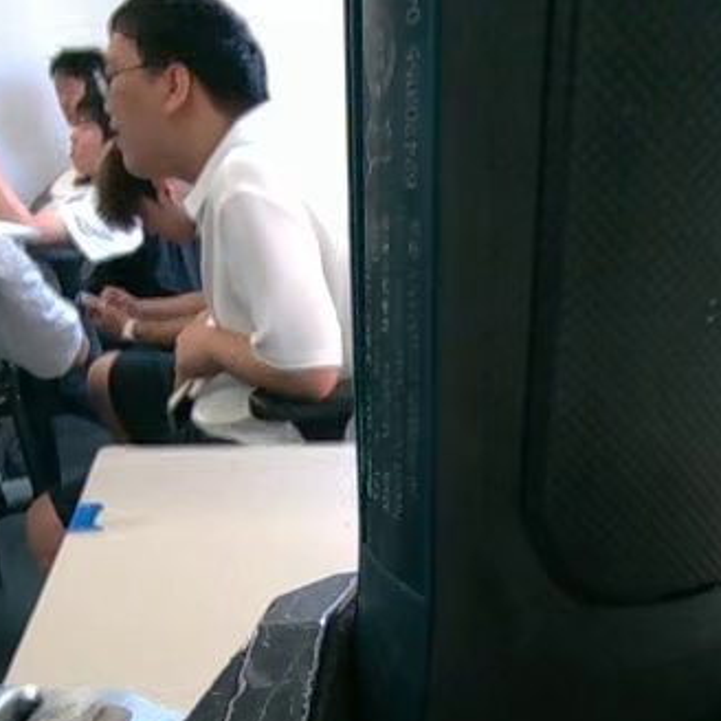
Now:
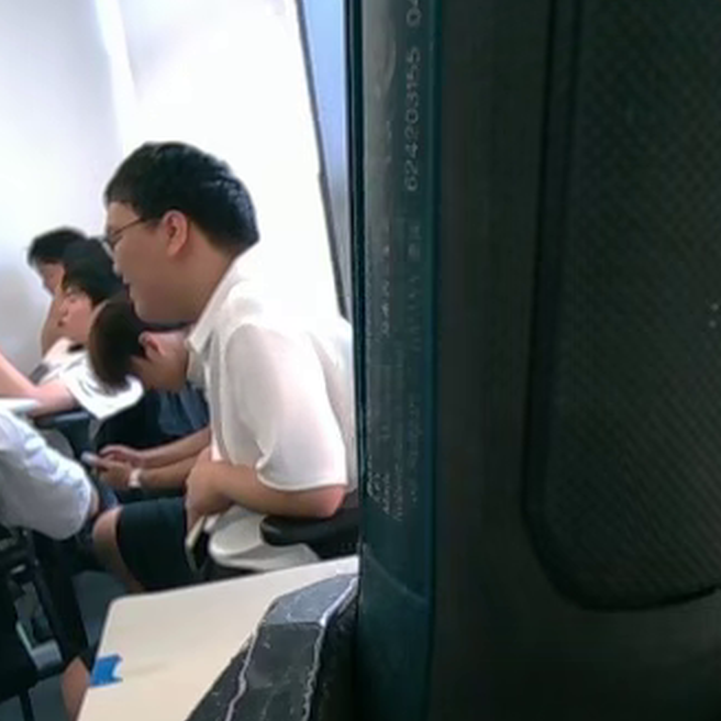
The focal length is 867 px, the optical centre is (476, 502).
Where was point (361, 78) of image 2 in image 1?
on the gripper
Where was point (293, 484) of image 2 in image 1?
[286, 363]
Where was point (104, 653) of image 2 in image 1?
[87, 500]
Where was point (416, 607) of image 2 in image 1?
on the gripper
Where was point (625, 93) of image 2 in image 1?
on the gripper
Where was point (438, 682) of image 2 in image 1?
on the gripper
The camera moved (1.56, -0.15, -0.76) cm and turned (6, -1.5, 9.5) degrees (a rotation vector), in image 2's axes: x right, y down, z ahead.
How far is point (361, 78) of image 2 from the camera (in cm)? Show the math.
In image 1: it moves with the camera, so can't triangulate
Depth by eye ≈ 6.0 cm
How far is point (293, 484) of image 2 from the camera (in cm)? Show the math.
In image 1: (286, 363)
Lens distortion: small
Without the rotation = (286, 363) rotated by (-6, 1.5, -9.5) degrees = (299, 486)
Parallax in x = 299 - 293 = 6 px, too small to triangulate
Depth by eye ≈ 109.2 cm
